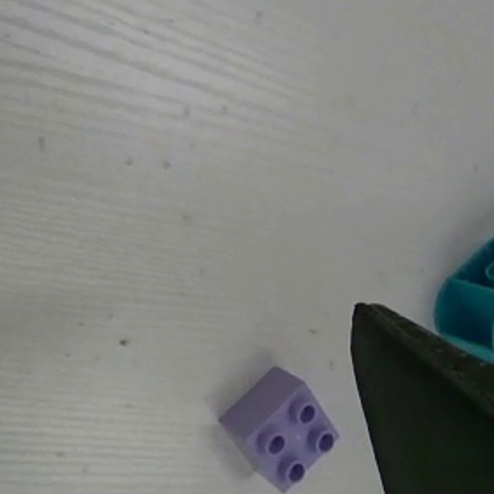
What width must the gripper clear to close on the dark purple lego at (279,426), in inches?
1.3
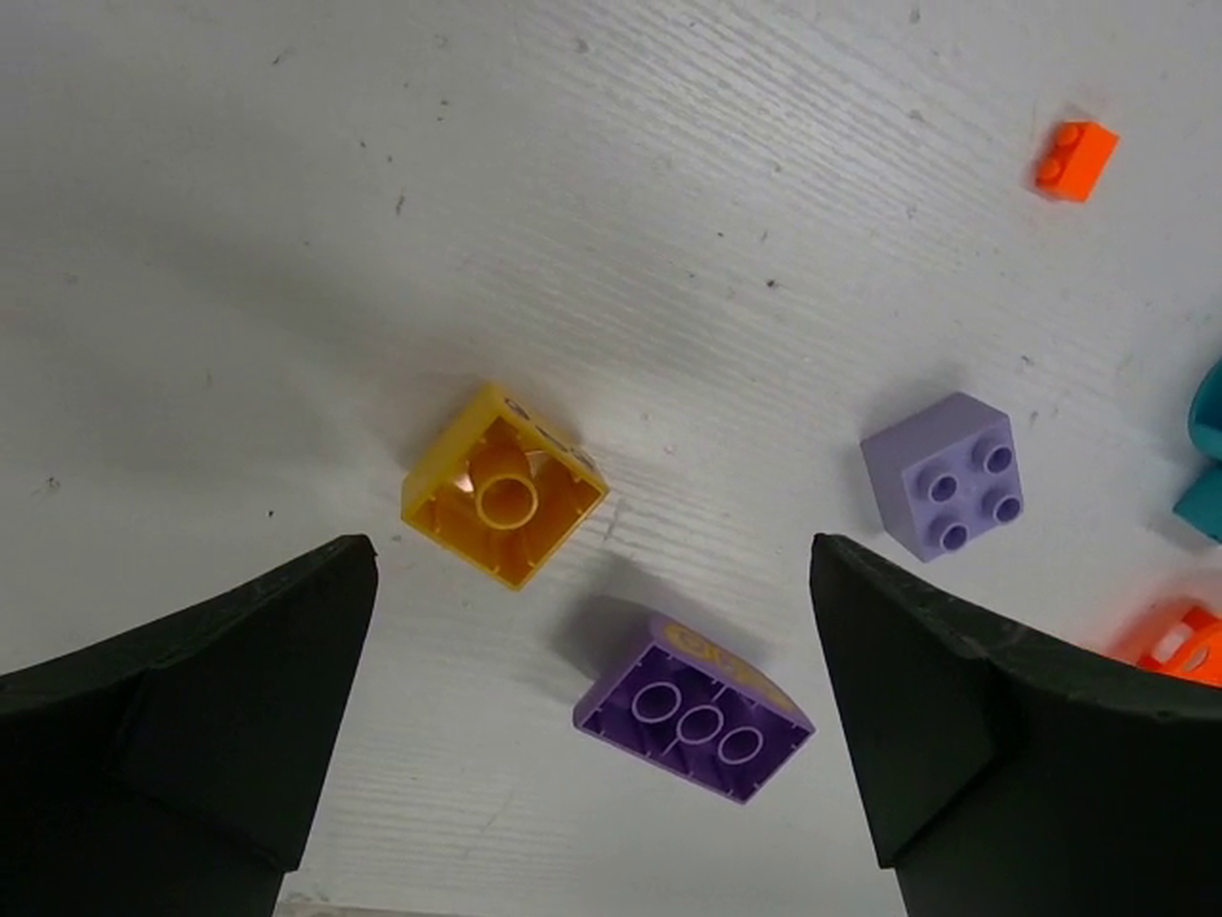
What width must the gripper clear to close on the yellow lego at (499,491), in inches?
1.4
